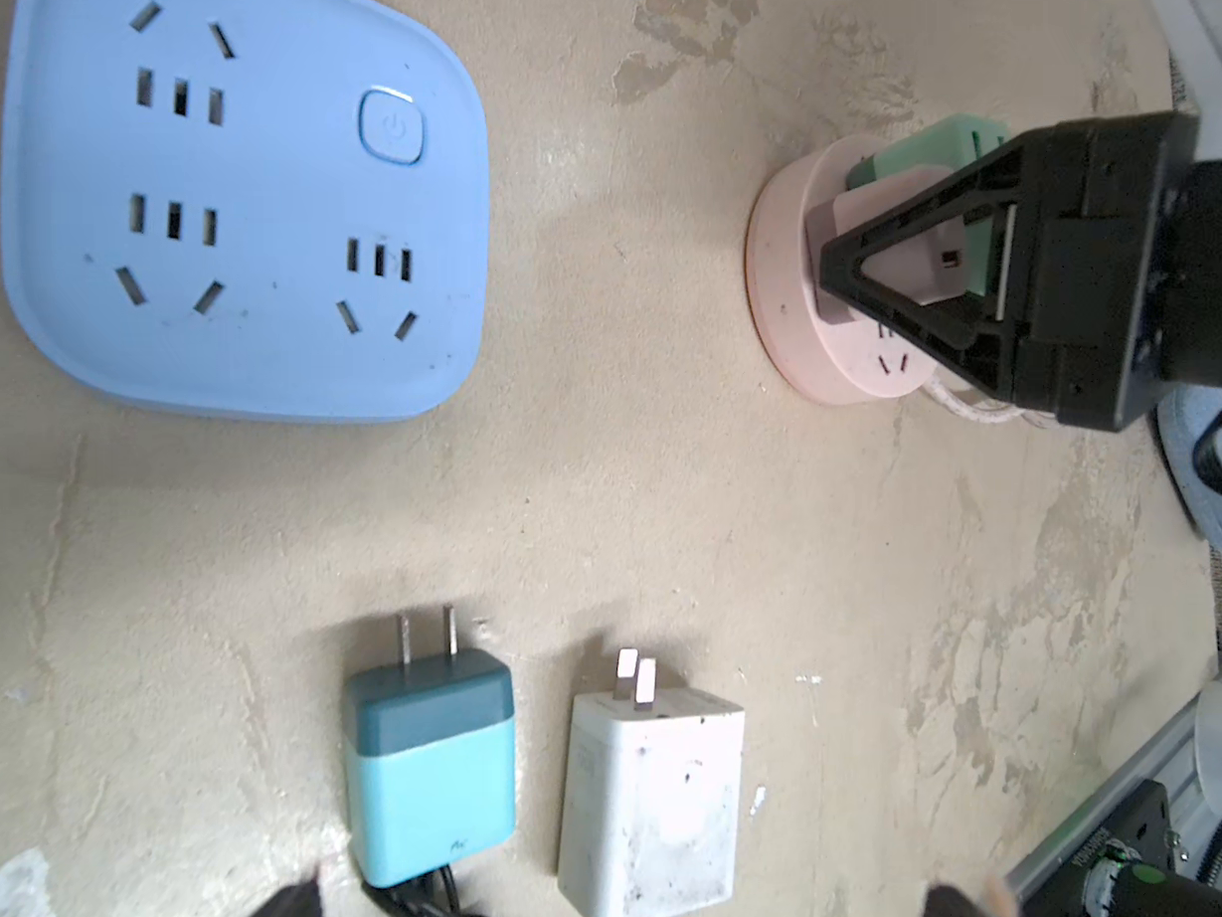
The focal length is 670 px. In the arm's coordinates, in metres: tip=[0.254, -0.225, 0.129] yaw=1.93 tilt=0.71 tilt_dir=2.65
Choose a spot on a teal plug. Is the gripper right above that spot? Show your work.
Teal plug: at (433, 712)
Spot straight below the gripper: (412, 635)
Offset right in the picture ~ -0.001 m
Offset up in the picture ~ -0.012 m
Picture right, in the arm's axes = (cos(yaw), sin(yaw)) = (cos(1.93), sin(1.93)) = (-0.352, 0.936)
Picture up, in the arm's axes = (-sin(yaw), cos(yaw)) = (-0.936, -0.352)
Move = offset right * picture right + offset up * picture up = -0.001 * (-0.352, 0.936) + (-0.012) * (-0.936, -0.352) = (0.012, 0.003) m
Target = tip + move = (0.254, -0.225) + (0.012, 0.003) = (0.266, -0.222) m
Distance to move = sqrt(0.012**2 + 0.003**2) = 0.012 m
Lined up (within 0.02 m)? 0.012 < 0.02, so yes
